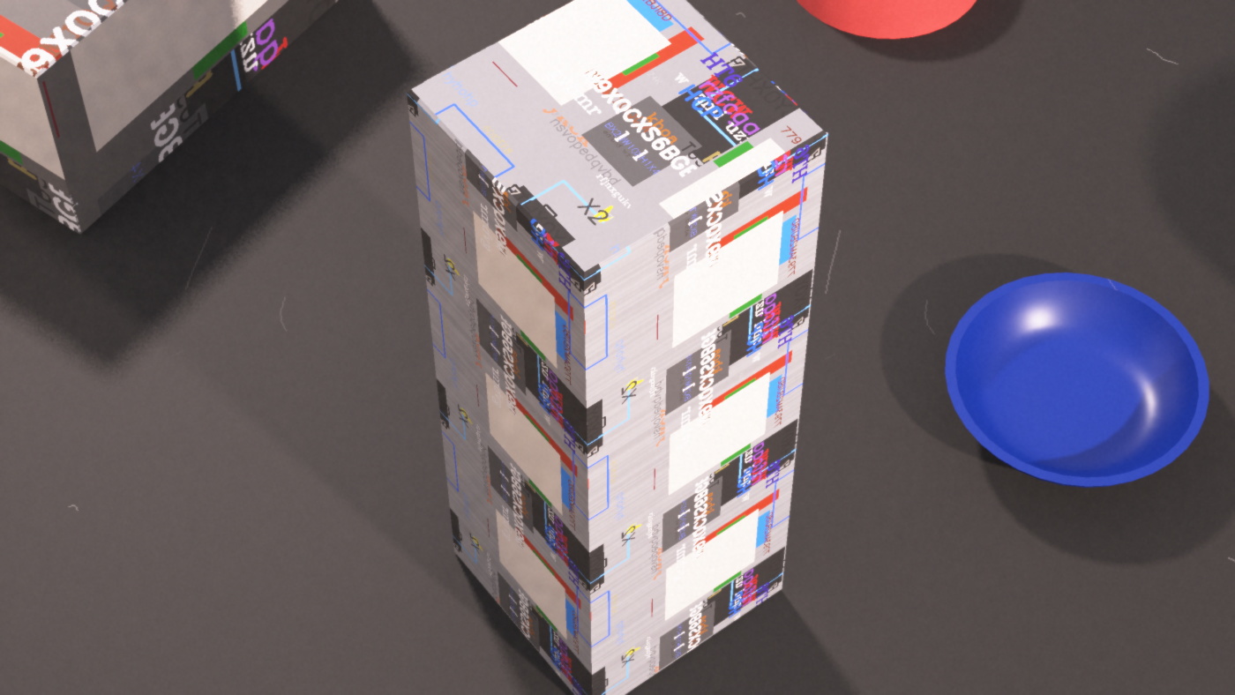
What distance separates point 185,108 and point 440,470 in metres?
0.156

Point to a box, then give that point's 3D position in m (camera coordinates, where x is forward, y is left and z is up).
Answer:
[617,326], at (0.543, 0.000, 0.005)

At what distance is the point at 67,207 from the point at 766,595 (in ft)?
0.822

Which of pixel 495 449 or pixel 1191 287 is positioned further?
pixel 1191 287

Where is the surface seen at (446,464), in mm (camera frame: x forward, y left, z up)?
(671, 46, -32)

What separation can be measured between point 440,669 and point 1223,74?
0.332 meters

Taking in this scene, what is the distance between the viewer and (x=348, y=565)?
706 mm

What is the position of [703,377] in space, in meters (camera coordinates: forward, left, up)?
(0.584, -0.020, -0.007)

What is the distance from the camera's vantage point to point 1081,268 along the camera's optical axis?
769mm

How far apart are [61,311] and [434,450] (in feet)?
0.417

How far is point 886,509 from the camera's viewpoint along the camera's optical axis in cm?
71.7

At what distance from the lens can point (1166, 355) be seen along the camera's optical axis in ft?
2.412

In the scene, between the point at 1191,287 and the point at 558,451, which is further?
the point at 1191,287

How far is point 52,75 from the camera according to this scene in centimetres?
72.4

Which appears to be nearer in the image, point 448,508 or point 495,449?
point 495,449

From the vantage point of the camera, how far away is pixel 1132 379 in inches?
29.10

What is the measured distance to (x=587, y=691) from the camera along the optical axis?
66.9cm

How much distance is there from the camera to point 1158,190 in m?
0.788
